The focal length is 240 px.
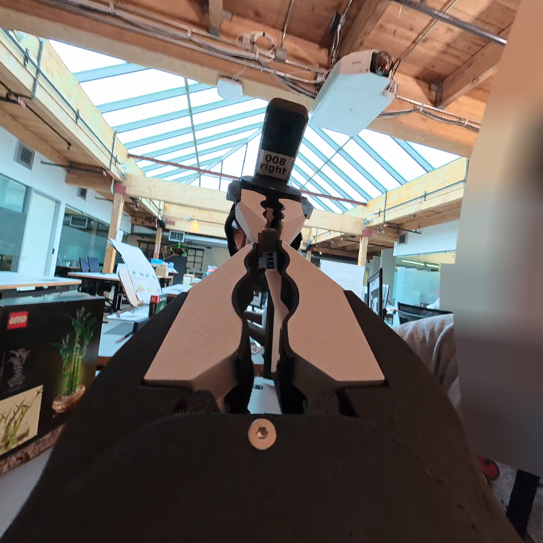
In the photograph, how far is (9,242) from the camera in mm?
4743

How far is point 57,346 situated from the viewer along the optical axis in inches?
17.17

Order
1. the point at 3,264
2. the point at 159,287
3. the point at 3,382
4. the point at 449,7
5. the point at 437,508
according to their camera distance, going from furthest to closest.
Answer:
1. the point at 3,264
2. the point at 449,7
3. the point at 159,287
4. the point at 3,382
5. the point at 437,508

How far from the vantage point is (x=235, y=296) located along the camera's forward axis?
0.09 metres

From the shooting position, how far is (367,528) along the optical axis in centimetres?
4.0

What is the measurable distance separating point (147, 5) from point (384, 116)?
2401mm

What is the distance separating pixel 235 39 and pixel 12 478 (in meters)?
3.09

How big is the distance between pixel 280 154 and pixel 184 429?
27.9cm

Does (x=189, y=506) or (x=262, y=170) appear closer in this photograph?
(x=189, y=506)

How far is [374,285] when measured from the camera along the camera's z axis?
3.442ft

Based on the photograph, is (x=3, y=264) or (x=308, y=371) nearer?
(x=308, y=371)

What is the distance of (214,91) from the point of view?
4606 millimetres

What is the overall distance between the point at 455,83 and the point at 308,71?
1590 mm

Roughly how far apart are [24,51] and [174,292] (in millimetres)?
3607

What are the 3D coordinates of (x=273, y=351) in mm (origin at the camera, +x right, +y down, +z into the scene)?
(7, 265, 804)

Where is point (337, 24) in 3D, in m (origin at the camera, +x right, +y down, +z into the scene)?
(0.590, -2.212, 2.114)

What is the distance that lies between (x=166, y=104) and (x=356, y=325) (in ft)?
20.48

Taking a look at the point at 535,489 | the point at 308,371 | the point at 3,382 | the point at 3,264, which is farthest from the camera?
the point at 3,264

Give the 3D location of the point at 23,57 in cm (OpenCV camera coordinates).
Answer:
(-311.0, -267.9, 293.7)

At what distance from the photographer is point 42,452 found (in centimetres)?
42.5

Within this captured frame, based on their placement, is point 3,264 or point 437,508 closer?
point 437,508

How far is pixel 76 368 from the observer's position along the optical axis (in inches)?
18.92

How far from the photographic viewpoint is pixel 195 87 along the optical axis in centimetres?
438.9
